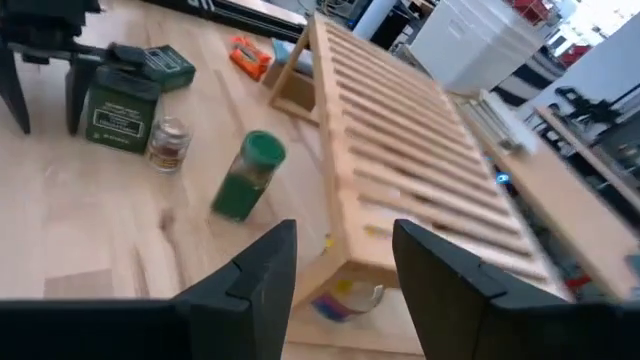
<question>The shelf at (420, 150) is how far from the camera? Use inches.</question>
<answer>14.1 inches, roughly.</answer>
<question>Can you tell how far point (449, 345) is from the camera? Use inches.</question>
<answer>Roughly 2.9 inches from the viewpoint.</answer>
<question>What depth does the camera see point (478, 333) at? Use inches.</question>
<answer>2.4 inches or so.</answer>
